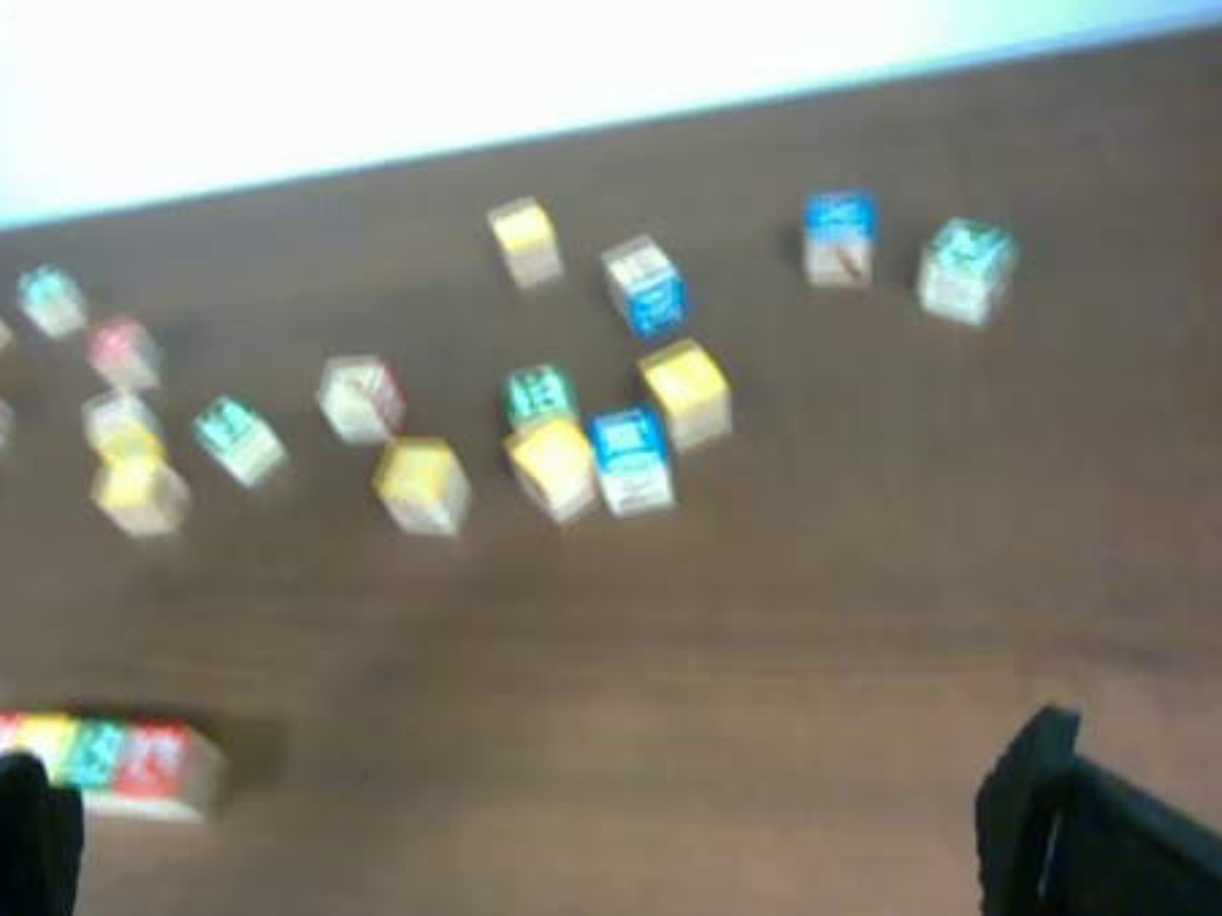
<question>Find the true width of the wooden letter block at <418, 483>. Give it in cm. A rough figure will do.</question>
<answer>I'd estimate 5 centimeters.</answer>
